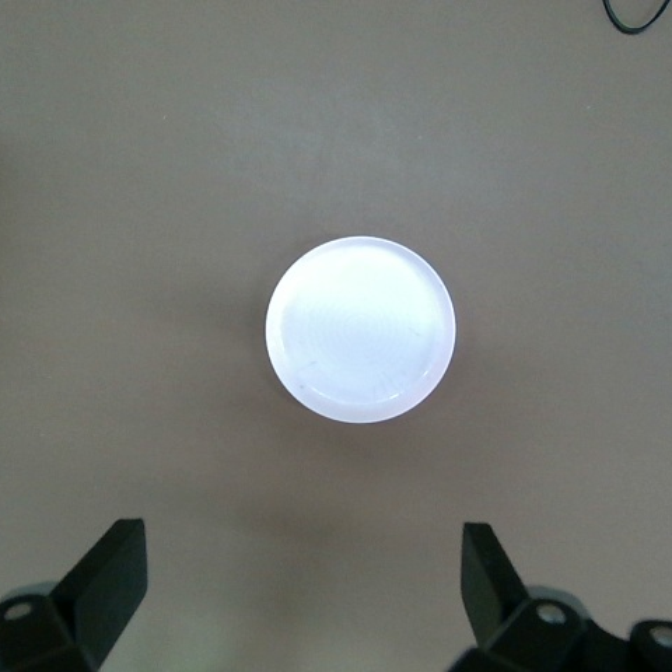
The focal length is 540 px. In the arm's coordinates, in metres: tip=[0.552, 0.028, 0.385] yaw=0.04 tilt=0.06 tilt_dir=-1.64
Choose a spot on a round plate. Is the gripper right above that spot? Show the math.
Round plate: pixel (361, 328)
Spot straight below the gripper: (332, 331)
Error right in the image: about 0.029 m
Error up in the image: about 0.003 m
Image right, in the arm's axes = (cos(yaw), sin(yaw)) = (cos(0.04), sin(0.04)) = (0.999, 0.040)
Image up, in the arm's axes = (-sin(yaw), cos(yaw)) = (-0.040, 0.999)
Move = error right * image right + error up * image up = 0.029 * (0.999, 0.040) + 0.003 * (-0.040, 0.999) = (0.029, 0.004) m
Target = tip + move = (0.552, 0.028) + (0.029, 0.004) = (0.581, 0.032) m
Length of the move = sqrt(0.029^2 + 0.004^2) = 0.029 m
Lined up (within 0.02 m)? 0.029 >= 0.02, so no
